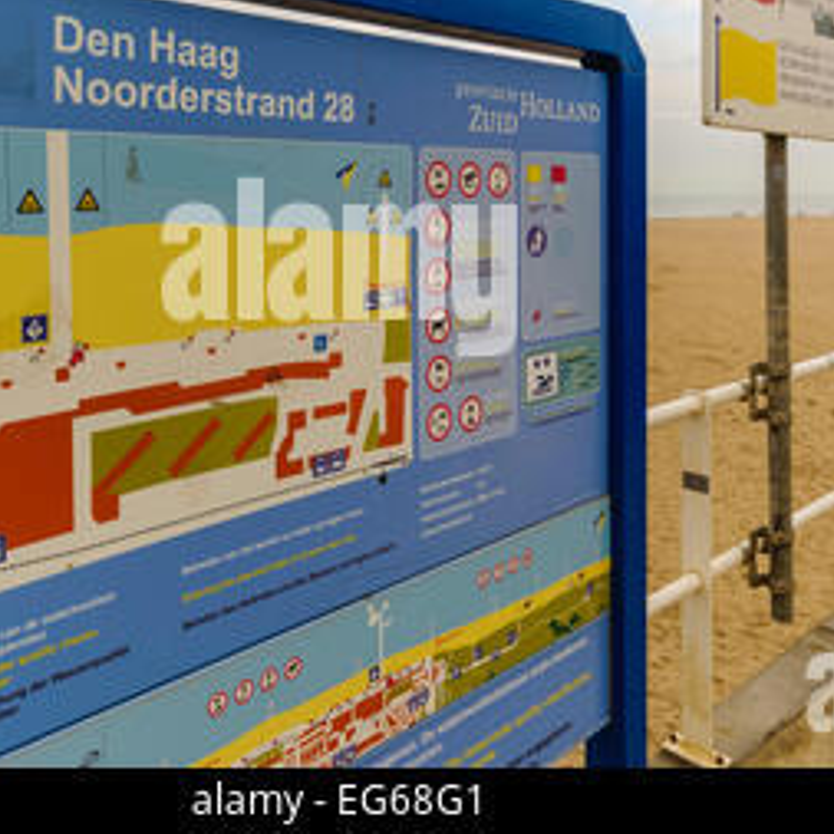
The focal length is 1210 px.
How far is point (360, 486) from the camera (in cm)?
224.0
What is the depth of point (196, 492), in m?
1.966
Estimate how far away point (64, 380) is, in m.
1.785
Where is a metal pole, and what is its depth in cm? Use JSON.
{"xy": [779, 384], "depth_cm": 368.7}
